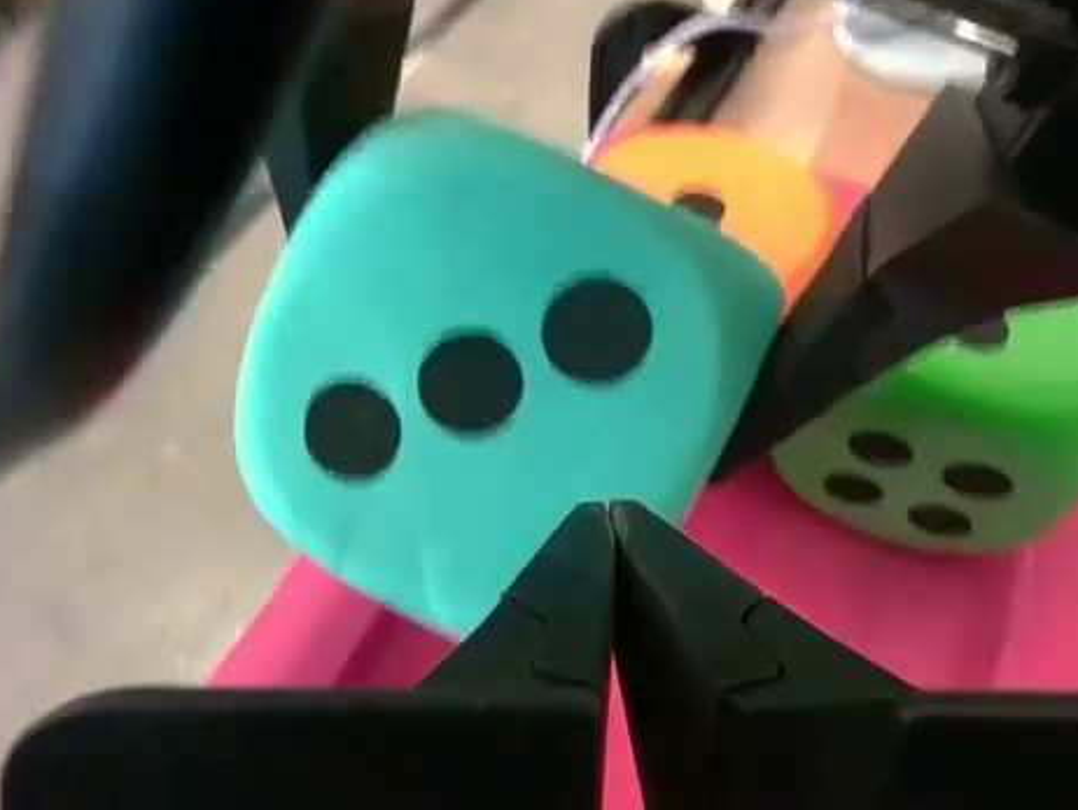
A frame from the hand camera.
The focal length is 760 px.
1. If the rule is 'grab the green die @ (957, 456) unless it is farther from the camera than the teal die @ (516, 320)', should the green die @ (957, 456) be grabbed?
No
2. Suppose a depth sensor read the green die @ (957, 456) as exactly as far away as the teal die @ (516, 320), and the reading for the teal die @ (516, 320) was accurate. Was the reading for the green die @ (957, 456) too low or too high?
Too low
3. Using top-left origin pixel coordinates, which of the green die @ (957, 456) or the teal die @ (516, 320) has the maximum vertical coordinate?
The green die
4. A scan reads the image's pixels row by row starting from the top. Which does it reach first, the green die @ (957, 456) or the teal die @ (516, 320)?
The teal die
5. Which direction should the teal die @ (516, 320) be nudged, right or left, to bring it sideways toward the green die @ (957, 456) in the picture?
Right
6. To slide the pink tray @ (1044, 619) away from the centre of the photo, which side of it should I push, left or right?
Left
